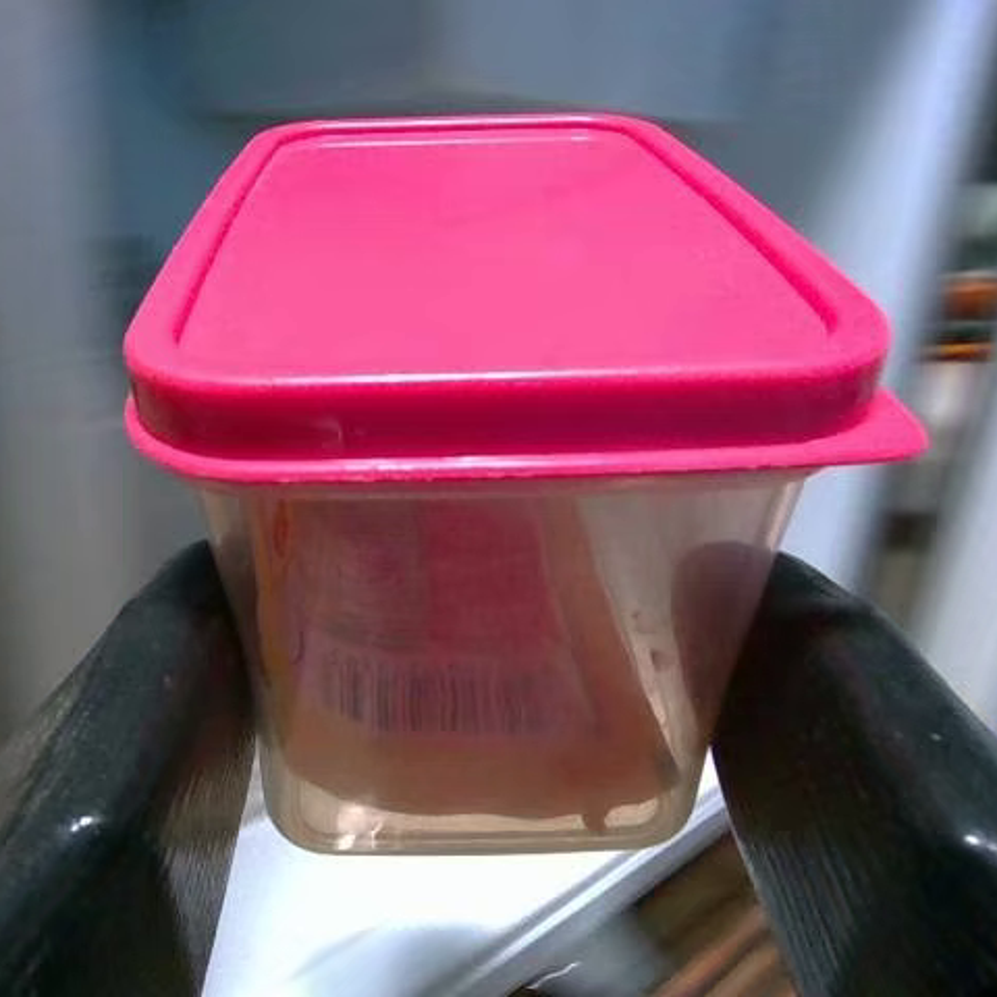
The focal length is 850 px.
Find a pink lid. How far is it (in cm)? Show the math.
Position in the image: (426, 300)
Edge pixels: (141, 306), (853, 288)
Size in pixels = sqrt((853 - 141)**2 + (306 - 288)**2) = 712 px
Actual size ~ 6.2 cm
Depth = focal length * actual size / size in pixels = 850 * 6.2 / 712 = 7.4 cm
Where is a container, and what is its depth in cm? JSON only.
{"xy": [499, 385], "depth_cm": 6.1}
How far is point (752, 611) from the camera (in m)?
0.079
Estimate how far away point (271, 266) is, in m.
0.086
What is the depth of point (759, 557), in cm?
7.4
